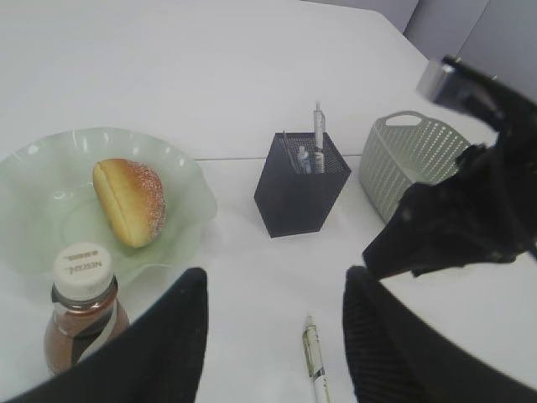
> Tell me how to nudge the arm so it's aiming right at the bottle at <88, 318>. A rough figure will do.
left: 4in, down: 4in
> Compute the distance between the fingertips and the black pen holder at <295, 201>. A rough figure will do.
14in
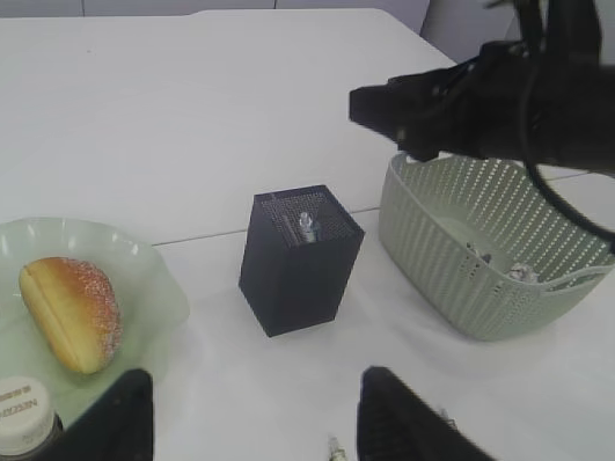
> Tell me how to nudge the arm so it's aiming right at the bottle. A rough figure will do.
left: 4in, down: 3in
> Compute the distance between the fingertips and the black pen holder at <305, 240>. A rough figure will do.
13in
